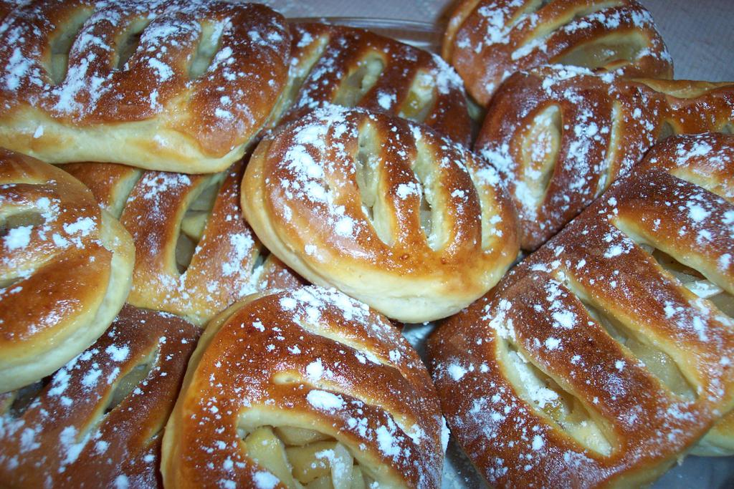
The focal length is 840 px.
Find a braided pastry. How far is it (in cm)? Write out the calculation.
Location: (380, 211)
Edges: (251, 162), (513, 260)
Size in the image = sqrt((513 - 251)^2 + (260 - 162)^2) = 280 px
Physical size ≈ 10.5 cm
Depth = focal length * physical size / size in the image = 840 * 10.5 / 280 = 31.5 cm
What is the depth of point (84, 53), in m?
0.329
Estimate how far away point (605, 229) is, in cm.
32.0
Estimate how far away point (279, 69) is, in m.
0.348
